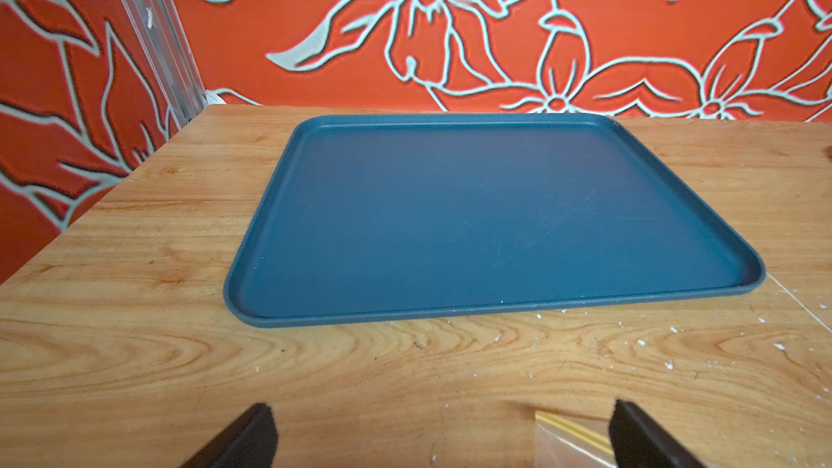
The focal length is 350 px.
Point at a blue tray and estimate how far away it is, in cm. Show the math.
Location: (439, 214)
Edge pixels: (249, 225), (697, 196)
Apparent span = √((697 - 249)² + (225 - 196)²) = 449 px
Actual span ≈ 38.8 cm
Distance from the camera = focal length × actual span / apparent span = 350 × 38.8 / 449 = 30.2 cm
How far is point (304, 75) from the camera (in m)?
0.468
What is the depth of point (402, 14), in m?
0.431
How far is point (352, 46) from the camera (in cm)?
44.9
